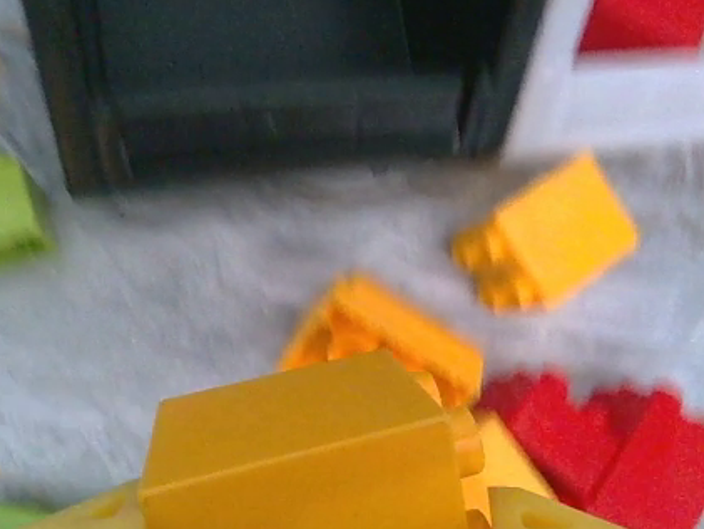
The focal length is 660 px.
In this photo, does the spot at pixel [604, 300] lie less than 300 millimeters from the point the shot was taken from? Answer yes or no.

yes

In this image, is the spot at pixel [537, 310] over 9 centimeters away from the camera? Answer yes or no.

yes

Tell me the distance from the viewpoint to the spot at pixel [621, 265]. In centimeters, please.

23 centimeters

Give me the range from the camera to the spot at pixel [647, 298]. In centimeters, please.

23 centimeters

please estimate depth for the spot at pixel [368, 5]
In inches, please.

9 inches

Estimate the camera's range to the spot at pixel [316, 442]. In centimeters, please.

8 centimeters

